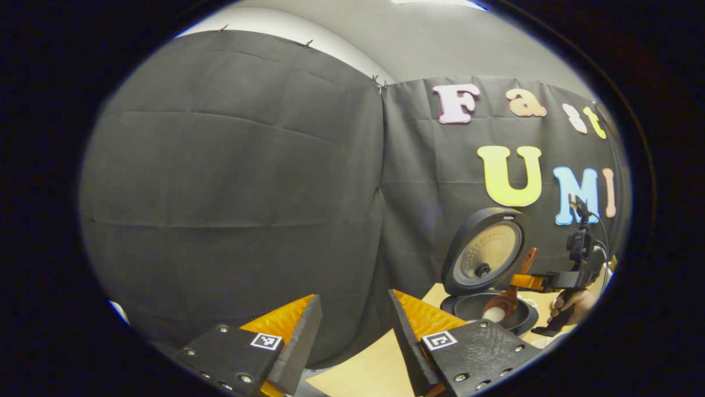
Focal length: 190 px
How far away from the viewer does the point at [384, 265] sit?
It's roughly 97.4cm from the lens.
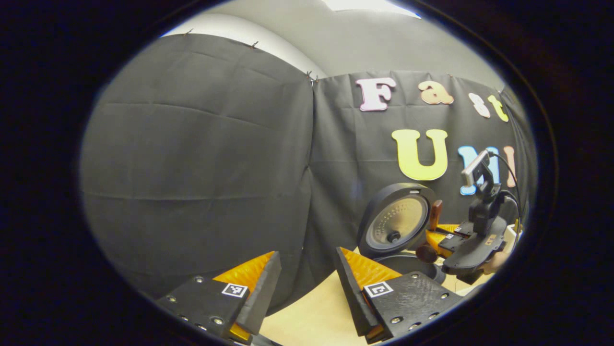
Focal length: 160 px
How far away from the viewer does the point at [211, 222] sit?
It's roughly 50.4cm from the lens.
